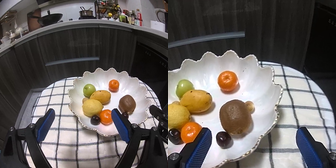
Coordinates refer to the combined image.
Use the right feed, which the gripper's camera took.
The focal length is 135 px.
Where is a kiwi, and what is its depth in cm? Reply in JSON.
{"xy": [236, 117], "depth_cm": 21.9}
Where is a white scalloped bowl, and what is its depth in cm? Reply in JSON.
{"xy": [264, 82], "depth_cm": 28.7}
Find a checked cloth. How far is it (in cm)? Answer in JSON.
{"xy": [294, 95], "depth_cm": 32.0}
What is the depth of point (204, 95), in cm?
26.3
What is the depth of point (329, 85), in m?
0.614
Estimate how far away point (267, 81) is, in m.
0.278
